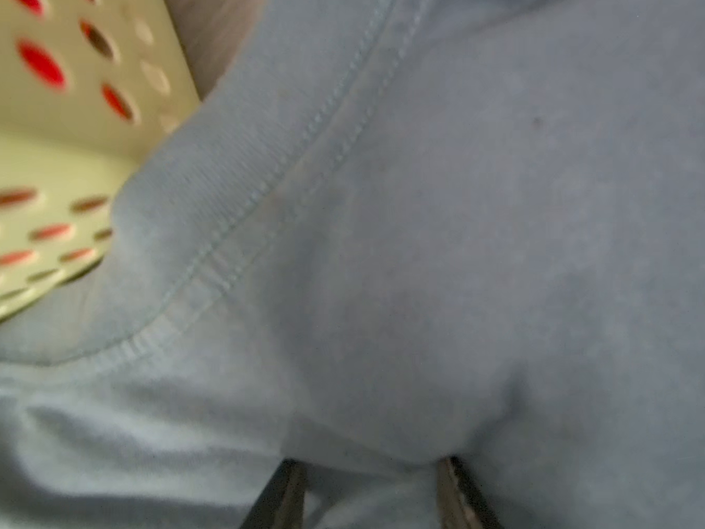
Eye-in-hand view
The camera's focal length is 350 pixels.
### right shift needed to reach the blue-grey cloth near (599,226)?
yes

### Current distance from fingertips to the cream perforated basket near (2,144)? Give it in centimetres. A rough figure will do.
approximately 10 cm

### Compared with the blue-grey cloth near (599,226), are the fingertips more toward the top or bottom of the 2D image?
bottom

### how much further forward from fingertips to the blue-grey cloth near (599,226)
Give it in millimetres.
approximately 13 mm

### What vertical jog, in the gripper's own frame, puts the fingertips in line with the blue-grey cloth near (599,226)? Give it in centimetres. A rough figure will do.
up by 6 cm

